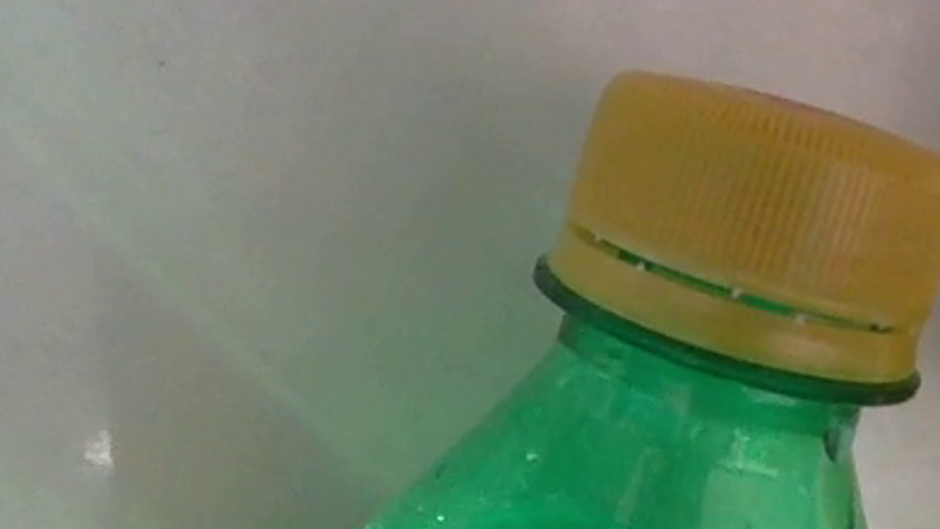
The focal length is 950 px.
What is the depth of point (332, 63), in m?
0.097
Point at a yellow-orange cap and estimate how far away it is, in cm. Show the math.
Pixel: (751, 227)
Opposite edges: (576, 178), (937, 277)
Span in pixels = √((937 − 576)² + (277 − 178)²) = 374 px
Physical span ≈ 2.7 cm
Distance = focal length × physical span ÷ span in pixels = 950 × 2.7 ÷ 374 = 6.9 cm
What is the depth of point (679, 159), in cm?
6.5
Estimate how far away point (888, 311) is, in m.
0.066
